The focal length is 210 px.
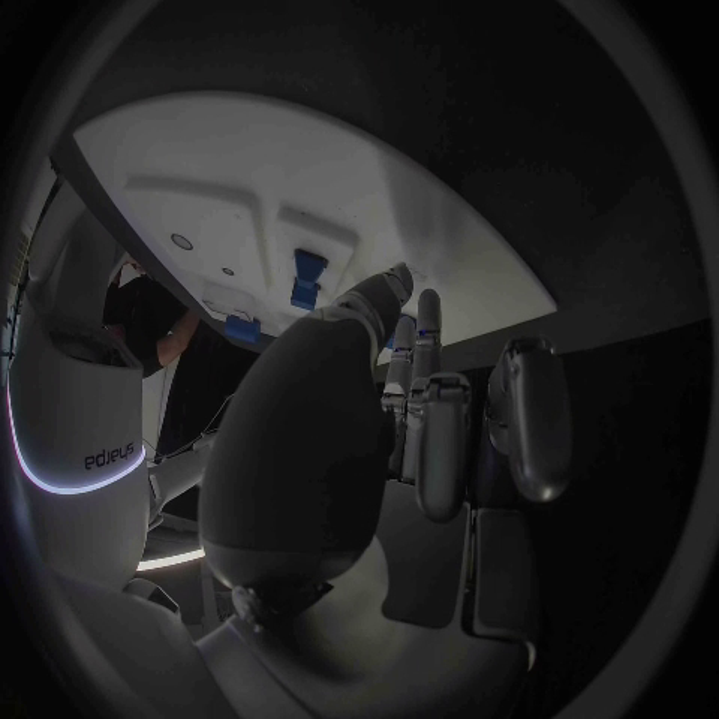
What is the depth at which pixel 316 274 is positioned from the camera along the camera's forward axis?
0.128 m

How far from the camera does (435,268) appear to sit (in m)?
0.128

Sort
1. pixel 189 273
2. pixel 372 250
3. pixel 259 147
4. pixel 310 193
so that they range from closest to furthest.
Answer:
1. pixel 259 147
2. pixel 310 193
3. pixel 372 250
4. pixel 189 273

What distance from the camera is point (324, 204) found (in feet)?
0.325

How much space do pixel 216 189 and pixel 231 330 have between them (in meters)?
0.258

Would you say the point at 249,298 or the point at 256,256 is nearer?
the point at 256,256

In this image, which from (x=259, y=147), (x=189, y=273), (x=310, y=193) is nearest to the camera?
(x=259, y=147)

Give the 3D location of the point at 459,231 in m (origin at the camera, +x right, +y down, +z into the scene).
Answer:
(0.054, -0.057, 0.096)

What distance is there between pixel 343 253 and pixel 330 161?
0.052m

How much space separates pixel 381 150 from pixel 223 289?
23.7 centimetres

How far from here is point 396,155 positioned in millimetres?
71

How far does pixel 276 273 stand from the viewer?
0.173 metres

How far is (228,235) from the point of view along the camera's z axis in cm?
11.6

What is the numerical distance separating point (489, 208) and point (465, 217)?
0.018 meters

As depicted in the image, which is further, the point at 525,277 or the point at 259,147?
the point at 525,277

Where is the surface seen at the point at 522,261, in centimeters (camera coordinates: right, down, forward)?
(10.4, -5.2, 10.2)

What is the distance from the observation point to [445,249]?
0.110 metres

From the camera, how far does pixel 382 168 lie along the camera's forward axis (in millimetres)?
75

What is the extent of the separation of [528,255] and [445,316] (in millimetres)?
86

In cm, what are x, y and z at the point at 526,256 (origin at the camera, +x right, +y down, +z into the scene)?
(10.9, -5.5, 10.2)

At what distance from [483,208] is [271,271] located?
0.173 meters

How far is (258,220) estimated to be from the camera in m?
0.110

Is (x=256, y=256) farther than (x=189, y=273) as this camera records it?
No
